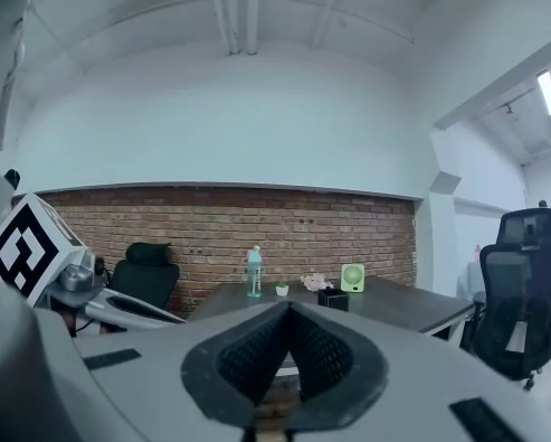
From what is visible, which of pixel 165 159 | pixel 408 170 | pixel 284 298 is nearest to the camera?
pixel 284 298

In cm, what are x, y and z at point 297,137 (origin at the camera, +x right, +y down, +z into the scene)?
(15.6, -62.2, 116.5)

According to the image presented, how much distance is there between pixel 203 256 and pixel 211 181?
52.3 cm

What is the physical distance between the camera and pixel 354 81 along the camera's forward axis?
1.296m

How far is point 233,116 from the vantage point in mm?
1148

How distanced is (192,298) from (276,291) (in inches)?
26.28

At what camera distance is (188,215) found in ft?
3.882

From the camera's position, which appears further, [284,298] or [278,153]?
[278,153]

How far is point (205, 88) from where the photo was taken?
3.818 ft

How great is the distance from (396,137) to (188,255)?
203.3 cm

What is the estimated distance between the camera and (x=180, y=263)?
1.139 metres

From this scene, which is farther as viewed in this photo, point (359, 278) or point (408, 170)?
point (408, 170)

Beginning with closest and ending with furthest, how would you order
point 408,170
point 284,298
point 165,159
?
point 284,298, point 165,159, point 408,170

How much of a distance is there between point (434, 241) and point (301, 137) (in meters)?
1.438

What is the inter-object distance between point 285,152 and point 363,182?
633 mm

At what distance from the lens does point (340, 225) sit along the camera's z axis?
125.3 centimetres

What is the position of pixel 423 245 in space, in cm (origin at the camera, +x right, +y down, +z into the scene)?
(134.1, 22.8, 120.2)

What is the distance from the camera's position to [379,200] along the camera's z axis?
1305 millimetres

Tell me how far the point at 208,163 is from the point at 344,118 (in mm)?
1147

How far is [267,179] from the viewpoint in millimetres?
1113

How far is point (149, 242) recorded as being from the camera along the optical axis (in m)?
1.138

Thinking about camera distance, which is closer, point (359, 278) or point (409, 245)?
point (359, 278)

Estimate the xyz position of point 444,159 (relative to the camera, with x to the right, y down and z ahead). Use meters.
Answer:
(1.478, -0.558, 1.023)
